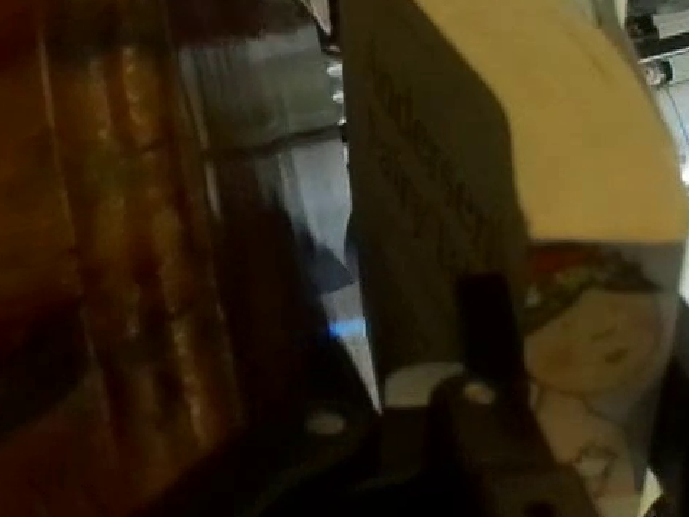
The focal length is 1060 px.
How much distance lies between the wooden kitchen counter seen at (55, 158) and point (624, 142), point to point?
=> 3.2 inches
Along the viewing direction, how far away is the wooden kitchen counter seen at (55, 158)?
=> 6.2 inches
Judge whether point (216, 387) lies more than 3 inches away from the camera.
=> yes
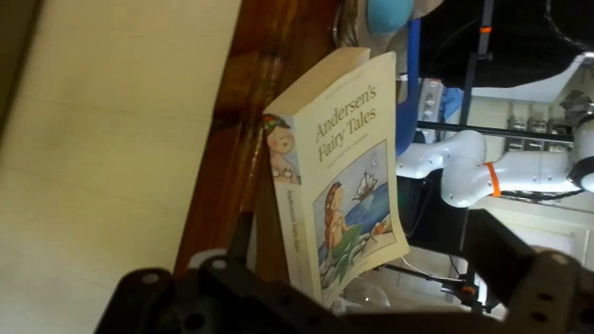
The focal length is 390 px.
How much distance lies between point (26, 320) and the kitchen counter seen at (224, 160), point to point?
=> 11.9 inches
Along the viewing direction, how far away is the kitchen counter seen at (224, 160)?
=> 9.6 inches
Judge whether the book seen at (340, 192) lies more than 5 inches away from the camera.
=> yes
